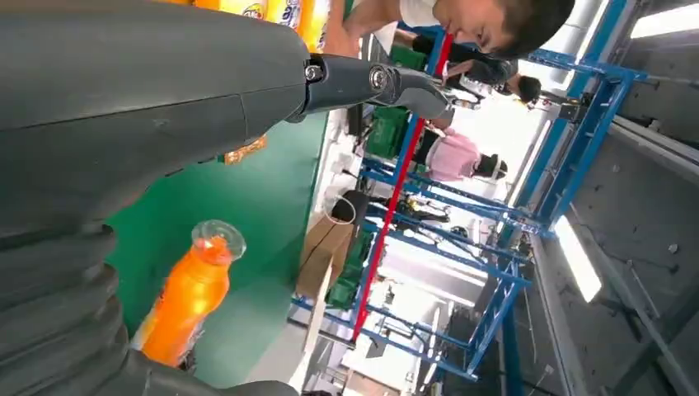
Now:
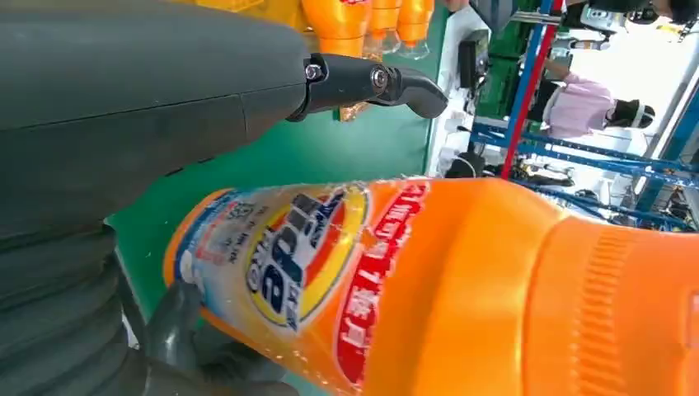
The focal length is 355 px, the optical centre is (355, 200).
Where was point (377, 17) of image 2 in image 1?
hidden
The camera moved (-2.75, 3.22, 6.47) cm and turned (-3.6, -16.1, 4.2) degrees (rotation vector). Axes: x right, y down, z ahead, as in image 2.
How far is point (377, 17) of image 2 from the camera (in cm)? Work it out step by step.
In image 1: hidden, so can't triangulate
Depth: about 44.3 cm
